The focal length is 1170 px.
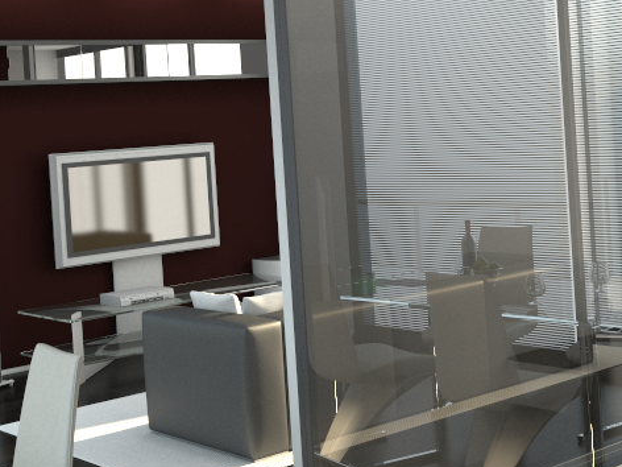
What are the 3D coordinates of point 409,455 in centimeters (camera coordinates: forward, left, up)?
(381, -31, -70)

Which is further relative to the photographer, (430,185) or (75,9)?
(75,9)

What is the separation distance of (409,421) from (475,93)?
1081mm

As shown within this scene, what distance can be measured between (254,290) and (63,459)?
6.04 metres

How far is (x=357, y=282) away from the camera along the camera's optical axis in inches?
153

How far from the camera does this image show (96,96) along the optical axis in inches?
335

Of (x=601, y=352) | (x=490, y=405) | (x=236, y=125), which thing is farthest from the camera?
(x=236, y=125)

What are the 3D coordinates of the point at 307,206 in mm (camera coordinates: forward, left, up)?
(4042, 12, 94)

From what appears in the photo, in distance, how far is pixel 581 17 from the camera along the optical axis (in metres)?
3.13

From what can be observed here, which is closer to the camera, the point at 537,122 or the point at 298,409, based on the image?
the point at 537,122

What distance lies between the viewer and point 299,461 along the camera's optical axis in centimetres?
422

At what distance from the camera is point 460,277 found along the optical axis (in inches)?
140

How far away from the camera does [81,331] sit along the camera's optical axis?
7.68 meters

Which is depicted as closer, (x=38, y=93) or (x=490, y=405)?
(x=490, y=405)

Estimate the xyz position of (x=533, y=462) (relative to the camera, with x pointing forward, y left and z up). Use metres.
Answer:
(3.44, -0.63, -0.65)

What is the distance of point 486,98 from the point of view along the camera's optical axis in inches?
134

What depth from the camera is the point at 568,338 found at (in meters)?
3.29

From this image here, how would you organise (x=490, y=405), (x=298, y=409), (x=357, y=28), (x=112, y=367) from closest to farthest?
(x=490, y=405) < (x=357, y=28) < (x=298, y=409) < (x=112, y=367)

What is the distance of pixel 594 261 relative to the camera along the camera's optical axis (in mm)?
3193

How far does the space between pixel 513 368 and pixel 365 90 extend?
3.25 feet

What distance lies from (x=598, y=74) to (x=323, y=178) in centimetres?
114

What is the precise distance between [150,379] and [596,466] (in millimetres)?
3353

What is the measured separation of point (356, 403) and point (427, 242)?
660 millimetres
